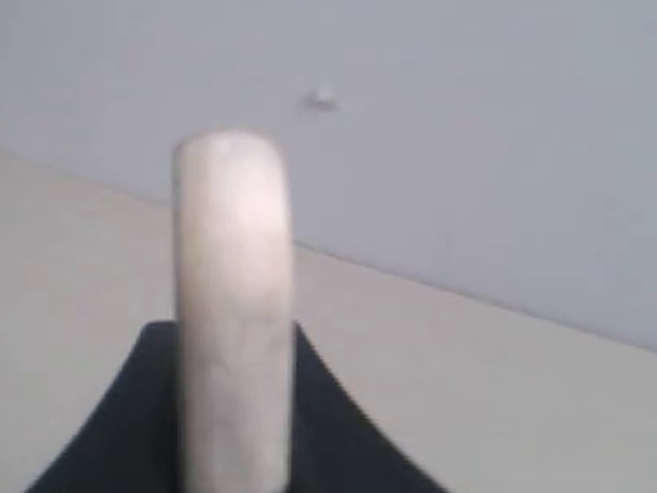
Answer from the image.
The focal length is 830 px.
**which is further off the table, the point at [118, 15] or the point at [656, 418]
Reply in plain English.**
The point at [118, 15] is higher.

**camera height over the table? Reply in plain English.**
It's 13.6 in up.

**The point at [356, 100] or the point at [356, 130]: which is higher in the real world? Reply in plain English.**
It's the point at [356, 100].

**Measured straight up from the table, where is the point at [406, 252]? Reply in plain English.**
Its height is 0.7 in.

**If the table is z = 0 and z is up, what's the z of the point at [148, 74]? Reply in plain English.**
It's 4.6 in up.

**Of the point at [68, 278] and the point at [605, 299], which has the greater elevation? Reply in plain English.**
The point at [605, 299] is higher.

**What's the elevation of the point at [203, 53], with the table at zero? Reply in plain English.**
Its height is 5.6 in.

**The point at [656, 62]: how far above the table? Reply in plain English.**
It's 6.6 in up.

